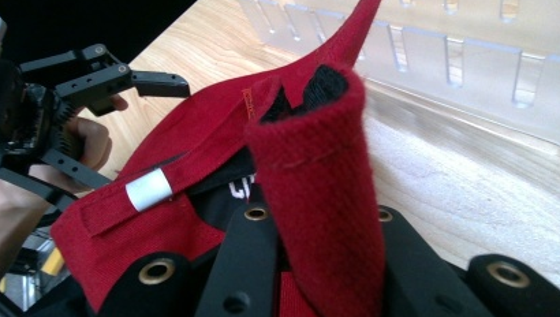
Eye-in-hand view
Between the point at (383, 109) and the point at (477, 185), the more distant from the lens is the point at (383, 109).
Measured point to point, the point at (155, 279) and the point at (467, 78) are 207 millimetres apart.
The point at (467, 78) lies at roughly 188 millimetres from the camera.
